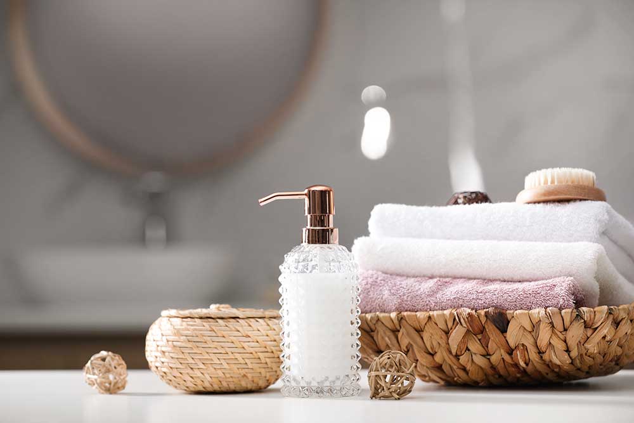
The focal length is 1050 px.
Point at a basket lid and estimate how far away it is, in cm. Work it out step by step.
Location: (220, 312)
Edges: (161, 312), (278, 312)
Size in the image = 278 - 161 = 117 px
Real size ≈ 10.8 cm
Distance = focal length * real size / size in the image = 1050 * 10.8 / 117 = 96.9 cm
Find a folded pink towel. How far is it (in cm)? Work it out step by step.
Location: (463, 293)
Edges: (361, 293), (583, 297)
Size in the image = sqrt((583 - 361)^2 + (297 - 293)^2) = 222 px
Real size ≈ 21.4 cm
Distance = focal length * real size / size in the image = 1050 * 21.4 / 222 = 101.2 cm
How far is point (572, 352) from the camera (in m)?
0.954
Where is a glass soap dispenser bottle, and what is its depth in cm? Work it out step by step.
Location: (318, 305)
Edges: (314, 185), (322, 396)
Size in the image = sqrt((322 - 314)^2 + (396 - 185)^2) = 211 px
Real size ≈ 19.1 cm
Distance = focal length * real size / size in the image = 1050 * 19.1 / 211 = 95.0 cm
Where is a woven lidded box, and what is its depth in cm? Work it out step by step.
Location: (215, 349)
Edges: (145, 347), (281, 350)
Size in the image = sqrt((281 - 145)^2 + (350 - 347)^2) = 136 px
Real size ≈ 12.5 cm
Distance = focal length * real size / size in the image = 1050 * 12.5 / 136 = 96.5 cm
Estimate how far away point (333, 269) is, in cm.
97.0
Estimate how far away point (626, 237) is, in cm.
109.0
